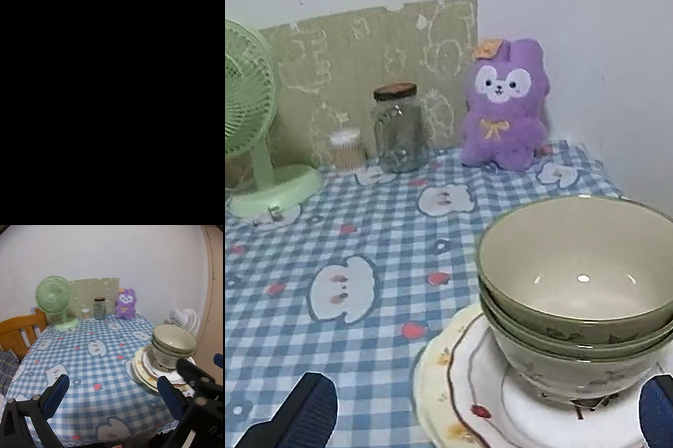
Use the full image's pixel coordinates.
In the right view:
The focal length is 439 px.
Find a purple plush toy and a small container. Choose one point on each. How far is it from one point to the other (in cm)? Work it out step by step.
Purple plush toy: pixel (502, 109), depth ≈ 64.8 cm
Small container: pixel (345, 147), depth ≈ 68.6 cm
Gap across the image ≈ 26.2 cm
Depth gap = 68.6 - 64.8 = 3.8 cm
Distance = √(gap across the image² + depth gap²) = √(26.2² + 3.8²) = 26.5 cm
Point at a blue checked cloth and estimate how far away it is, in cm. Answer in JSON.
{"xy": [321, 329], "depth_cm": 39.0}
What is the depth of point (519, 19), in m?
0.669
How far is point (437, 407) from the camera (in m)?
0.260
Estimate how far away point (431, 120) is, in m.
0.753
